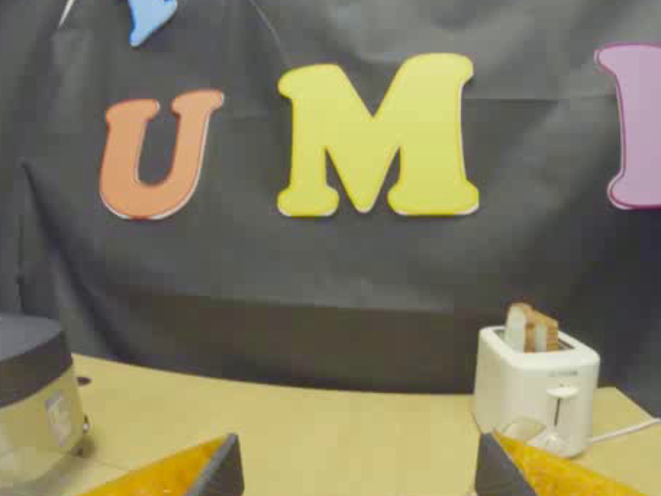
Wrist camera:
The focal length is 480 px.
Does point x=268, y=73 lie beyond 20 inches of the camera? Yes.
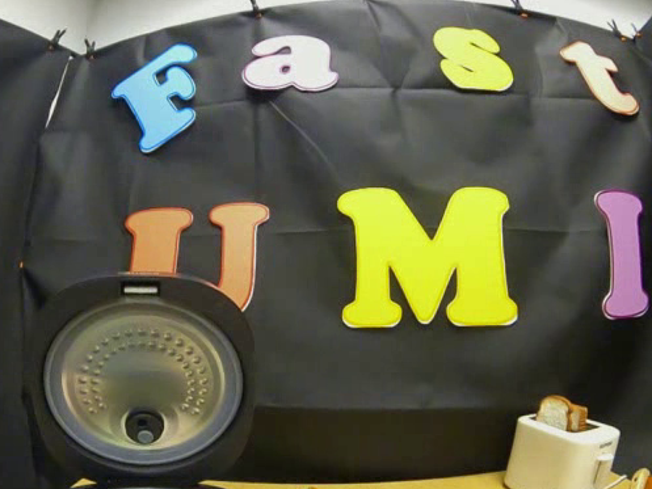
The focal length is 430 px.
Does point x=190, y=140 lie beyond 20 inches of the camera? Yes.
